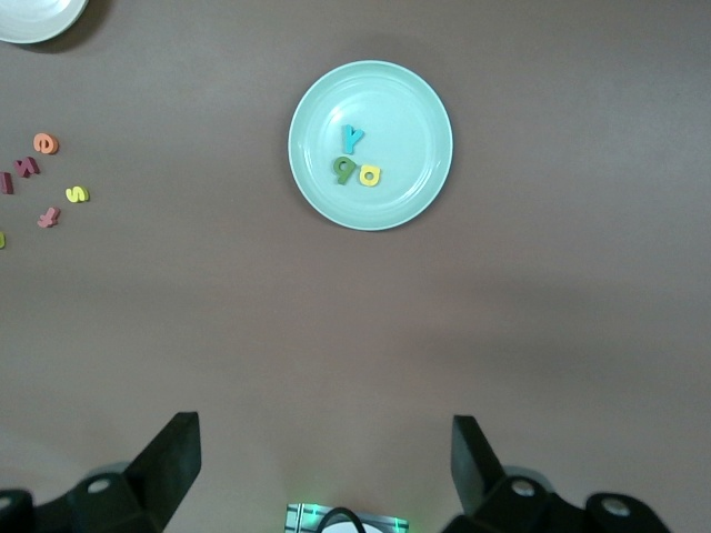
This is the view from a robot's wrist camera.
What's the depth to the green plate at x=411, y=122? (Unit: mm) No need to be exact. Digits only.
526
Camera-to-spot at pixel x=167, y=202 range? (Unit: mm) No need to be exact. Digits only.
571
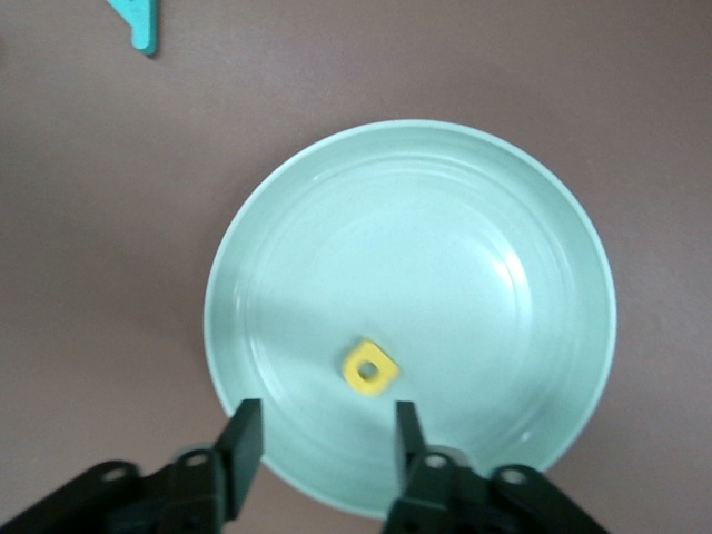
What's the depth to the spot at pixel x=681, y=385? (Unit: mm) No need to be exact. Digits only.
233
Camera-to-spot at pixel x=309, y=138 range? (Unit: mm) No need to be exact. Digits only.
224
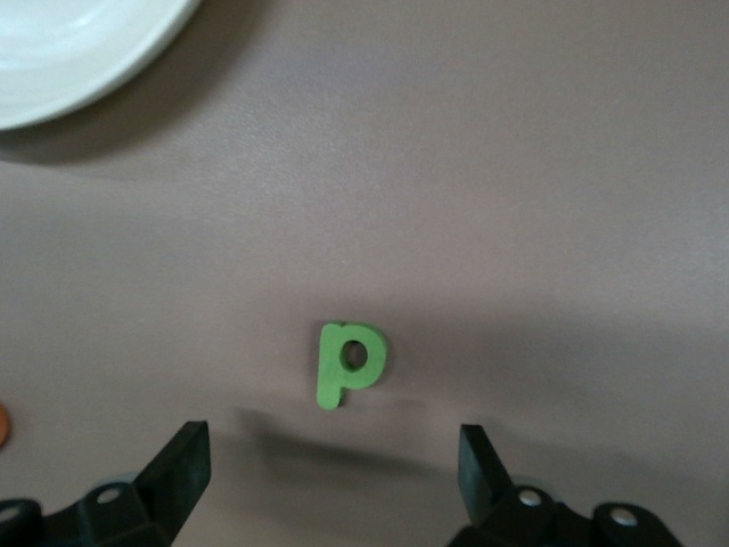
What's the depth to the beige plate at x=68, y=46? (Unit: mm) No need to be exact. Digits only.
161
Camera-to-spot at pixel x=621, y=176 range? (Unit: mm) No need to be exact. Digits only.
158
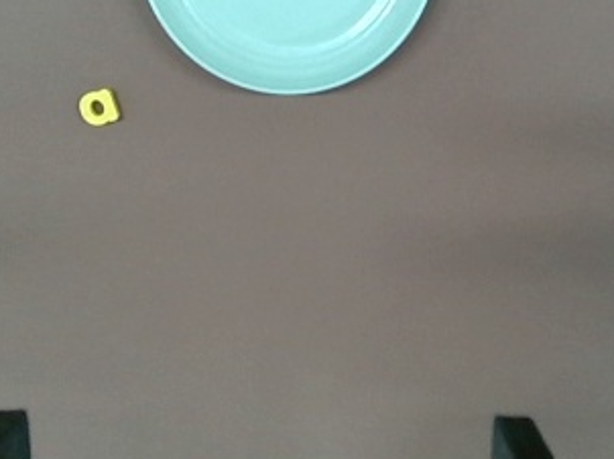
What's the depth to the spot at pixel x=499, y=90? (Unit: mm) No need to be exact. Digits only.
550
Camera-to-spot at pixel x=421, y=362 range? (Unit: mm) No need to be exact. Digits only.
629
